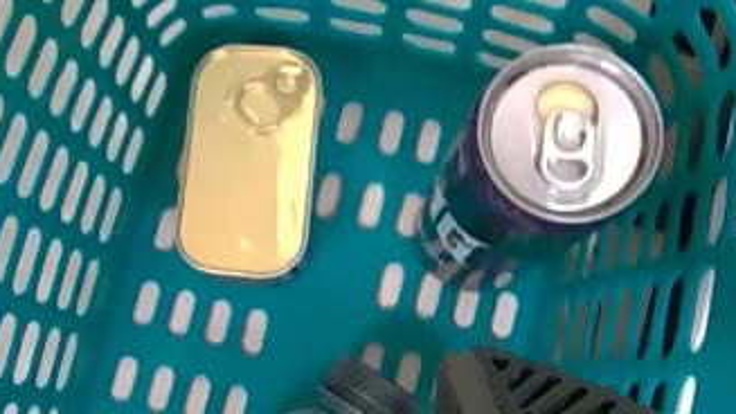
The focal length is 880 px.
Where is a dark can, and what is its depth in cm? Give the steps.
Position in the image: (559, 147)
Endpoints: (502, 69), (561, 232)
Size in the image = sqrt((561 - 502)**2 + (232 - 69)**2) = 173 px
Physical size ~ 5.2 cm
Distance from the camera = focal length * physical size / size in the image = 880 * 5.2 / 173 = 26.5 cm
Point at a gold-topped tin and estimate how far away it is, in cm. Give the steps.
Position in the image: (244, 214)
Endpoints: (237, 275), (260, 46)
Size in the image = sqrt((260 - 237)**2 + (275 - 46)**2) = 230 px
Physical size ~ 10.0 cm
Distance from the camera = focal length * physical size / size in the image = 880 * 10.0 / 230 = 38.3 cm
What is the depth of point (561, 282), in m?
0.382
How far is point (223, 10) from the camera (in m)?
0.402
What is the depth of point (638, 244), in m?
0.314
